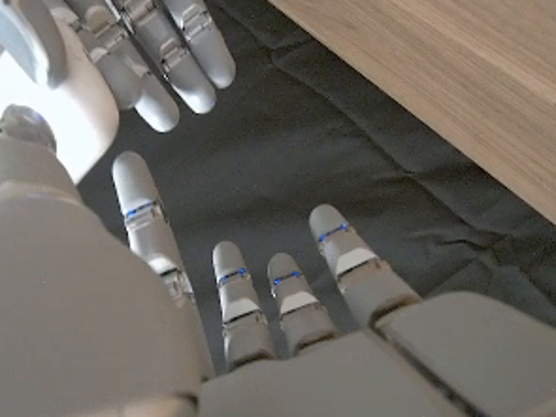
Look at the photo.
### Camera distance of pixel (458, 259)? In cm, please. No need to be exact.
51

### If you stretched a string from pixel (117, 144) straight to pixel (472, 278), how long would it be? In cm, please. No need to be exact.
60

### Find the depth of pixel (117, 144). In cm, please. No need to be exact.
76

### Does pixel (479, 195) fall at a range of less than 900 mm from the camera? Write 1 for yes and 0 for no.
1

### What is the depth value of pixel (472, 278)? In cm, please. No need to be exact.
51

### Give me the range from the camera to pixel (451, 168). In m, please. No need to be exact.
0.54

